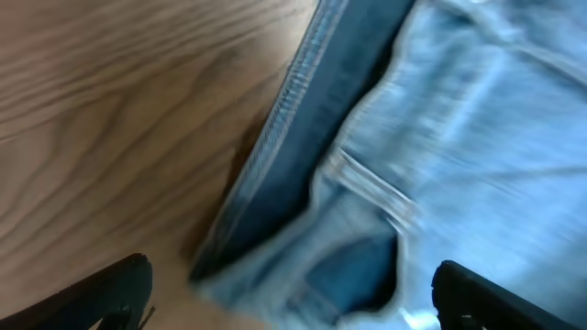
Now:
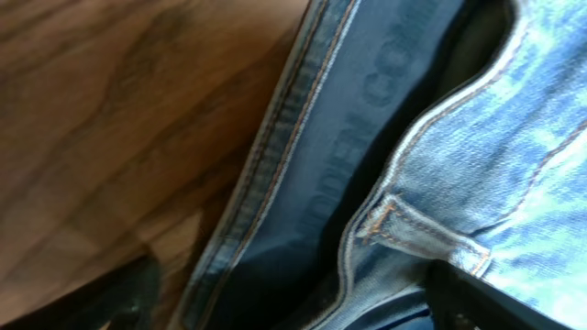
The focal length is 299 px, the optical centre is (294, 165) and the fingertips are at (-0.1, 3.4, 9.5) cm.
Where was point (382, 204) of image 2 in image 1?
[339, 157]
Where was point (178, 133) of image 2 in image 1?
[226, 112]
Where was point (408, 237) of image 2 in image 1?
[356, 181]
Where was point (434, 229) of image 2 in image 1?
[372, 178]
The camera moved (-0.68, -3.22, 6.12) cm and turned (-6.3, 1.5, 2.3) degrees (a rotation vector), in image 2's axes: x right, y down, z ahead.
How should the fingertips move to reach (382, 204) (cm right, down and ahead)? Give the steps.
In image 1: (339, 157)
Lens distortion: small
With the camera's turn undone = (339, 157) rotated by (6.3, -1.5, -2.3) degrees = (330, 122)
Shift in y = 122 − 204 = -82 px
Pixels from centre = 122 − 165 = -43 px
Depth = (focal length × move down − pixels from centre × move ahead) ÷ shift = (299 × (-3.22) − (-43) × 6.12) ÷ (-82) = (-962.78 − (-263.16)) ÷ (-82) = -699.62 ÷ (-82) = 8.5 cm
Right of the camera = (x − centre x) × depth ÷ focal length = (382 − 294) × 8.5 ÷ 299 = 2.5 cm
Down from the camera = (y − centre y) × depth ÷ focal length = (204 − 165) × 8.5 ÷ 299 = 1.1 cm
From the fingertips = (right, down, depth) − fingertips = (2.5, 1.1, 8.5) − (-0.1, 3.4, 9.5) = (2.6, -2.3, -1.0) cm
Would the fingertips close on that exact spot? no
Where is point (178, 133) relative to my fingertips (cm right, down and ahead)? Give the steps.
In image 1: (226, 112)
Lens distortion: small
With the camera's turn undone = (226, 112) rotated by (6.3, -1.5, -2.3) degrees = (213, 80)
Shift in y = 80 − 133 = -53 px
Pixels from centre = 80 − 165 = -85 px
Depth = (focal length × move down − pixels from centre × move ahead) ÷ shift = (299 × (-3.22) − (-85) × 6.12) ÷ (-53) = (-962.78 − (-520.2)) ÷ (-53) = -442.58 ÷ (-53) = 8.4 cm
Right of the camera = (x − centre x) × depth ÷ focal length = (178 − 294) × 8.4 ÷ 299 = -3.3 cm
Down from the camera = (y − centre y) × depth ÷ focal length = (133 − 165) × 8.4 ÷ 299 = -0.9 cm
From the fingertips = (right, down, depth) − fingertips = (-3.3, -0.9, 8.4) − (-0.1, 3.4, 9.5) = (-3.2, -4.3, -1.1) cm
Would the fingertips close on that exact spot? no
